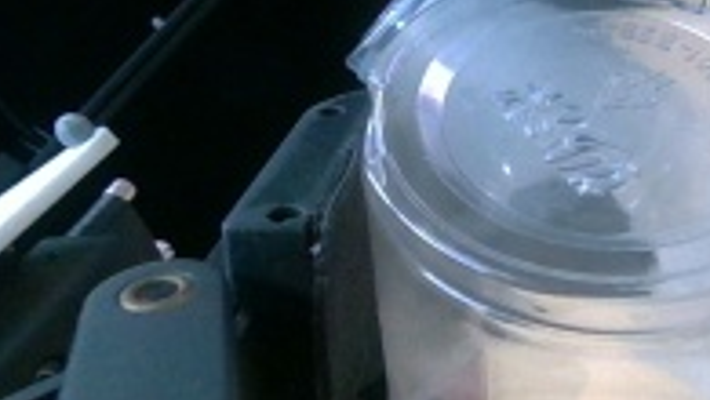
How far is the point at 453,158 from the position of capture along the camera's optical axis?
8.0cm

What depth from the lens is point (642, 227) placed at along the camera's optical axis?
7.1 cm

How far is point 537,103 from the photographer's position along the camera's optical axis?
0.083 metres

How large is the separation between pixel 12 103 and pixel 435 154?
48.69 inches

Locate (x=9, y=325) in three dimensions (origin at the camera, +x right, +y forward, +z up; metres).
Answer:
(-0.062, 0.163, -0.022)

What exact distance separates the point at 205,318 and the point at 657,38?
0.056 m

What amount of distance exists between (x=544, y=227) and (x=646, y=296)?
0.012 metres

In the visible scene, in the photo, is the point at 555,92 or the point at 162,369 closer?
the point at 162,369

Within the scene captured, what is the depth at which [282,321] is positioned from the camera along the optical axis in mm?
77

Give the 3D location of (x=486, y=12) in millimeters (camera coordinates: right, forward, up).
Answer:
(16, 92, 22)

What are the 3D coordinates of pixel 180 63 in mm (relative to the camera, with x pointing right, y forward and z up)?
(-244, 1187, 198)

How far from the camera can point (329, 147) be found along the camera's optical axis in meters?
0.086

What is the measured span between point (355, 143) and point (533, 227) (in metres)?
0.023

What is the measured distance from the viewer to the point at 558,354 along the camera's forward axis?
0.073 m

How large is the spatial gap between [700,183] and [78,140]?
0.134 meters

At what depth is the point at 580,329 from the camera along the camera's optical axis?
0.070 meters

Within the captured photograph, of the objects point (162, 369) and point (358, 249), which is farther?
point (358, 249)

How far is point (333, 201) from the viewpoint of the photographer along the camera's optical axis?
0.256 feet

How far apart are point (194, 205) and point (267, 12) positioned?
0.306m

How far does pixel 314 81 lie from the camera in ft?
4.089
